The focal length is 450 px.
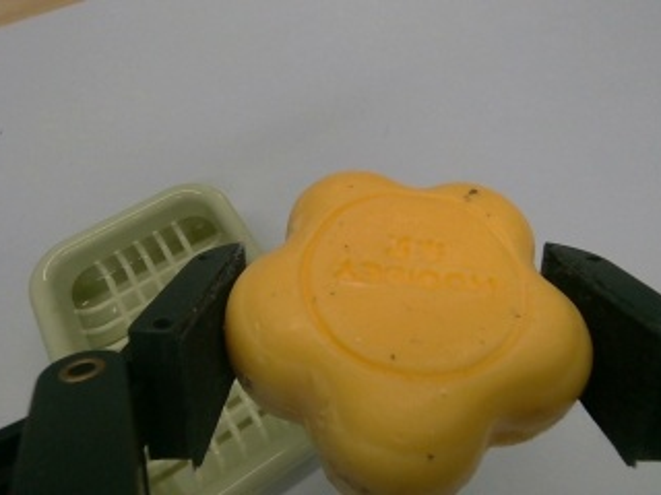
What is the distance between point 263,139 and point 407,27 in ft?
0.410

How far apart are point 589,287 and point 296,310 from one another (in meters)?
0.052

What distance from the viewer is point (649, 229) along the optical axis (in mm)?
218

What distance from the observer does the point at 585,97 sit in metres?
0.257

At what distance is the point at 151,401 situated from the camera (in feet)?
0.224

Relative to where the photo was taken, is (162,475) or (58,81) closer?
(162,475)

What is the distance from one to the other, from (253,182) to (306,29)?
4.72 inches

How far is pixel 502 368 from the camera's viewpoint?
0.210 ft

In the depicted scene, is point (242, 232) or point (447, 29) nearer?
point (242, 232)

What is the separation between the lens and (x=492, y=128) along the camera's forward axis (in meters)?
0.248

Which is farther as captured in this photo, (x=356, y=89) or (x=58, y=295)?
(x=356, y=89)

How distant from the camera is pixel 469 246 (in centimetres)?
7.4

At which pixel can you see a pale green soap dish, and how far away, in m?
(149,265), 0.198 m

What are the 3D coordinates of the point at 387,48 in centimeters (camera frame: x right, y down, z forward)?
(3.5, -12.4, 27.8)

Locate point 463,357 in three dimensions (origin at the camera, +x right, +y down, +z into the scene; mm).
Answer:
(19, 16, 64)

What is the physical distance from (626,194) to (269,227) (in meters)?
0.185

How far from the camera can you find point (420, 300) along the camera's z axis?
6.9 cm

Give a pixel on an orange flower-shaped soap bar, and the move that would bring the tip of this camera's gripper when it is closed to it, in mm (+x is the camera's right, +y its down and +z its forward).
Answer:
[407,331], offset (-2, 5, -46)

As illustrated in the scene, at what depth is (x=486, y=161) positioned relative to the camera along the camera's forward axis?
0.238 m
